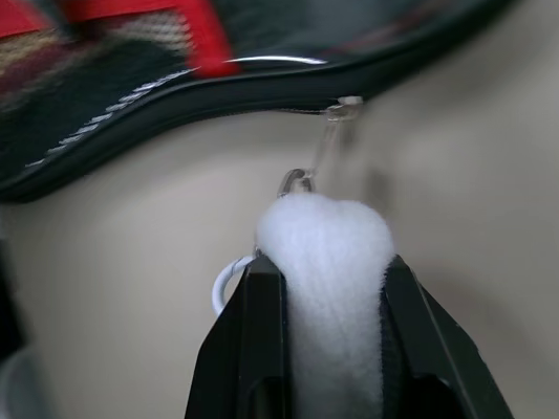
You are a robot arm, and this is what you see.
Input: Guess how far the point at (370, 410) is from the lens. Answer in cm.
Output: 6.5
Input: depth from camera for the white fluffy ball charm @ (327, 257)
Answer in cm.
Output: 7.3
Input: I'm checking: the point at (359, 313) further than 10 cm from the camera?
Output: no
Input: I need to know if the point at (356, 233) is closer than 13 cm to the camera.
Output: yes
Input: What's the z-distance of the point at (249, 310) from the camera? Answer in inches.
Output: 2.6
